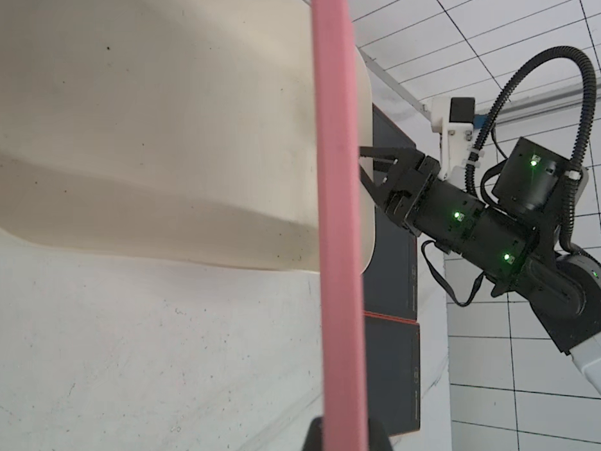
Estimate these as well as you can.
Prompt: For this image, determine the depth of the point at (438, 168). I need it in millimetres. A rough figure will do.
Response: 410 mm

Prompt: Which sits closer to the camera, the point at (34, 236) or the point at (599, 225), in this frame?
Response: the point at (34, 236)

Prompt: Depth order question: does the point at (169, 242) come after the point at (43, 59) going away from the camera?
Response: yep

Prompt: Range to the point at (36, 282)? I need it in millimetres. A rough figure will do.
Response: 302 mm

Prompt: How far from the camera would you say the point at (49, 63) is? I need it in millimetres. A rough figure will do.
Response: 307 mm

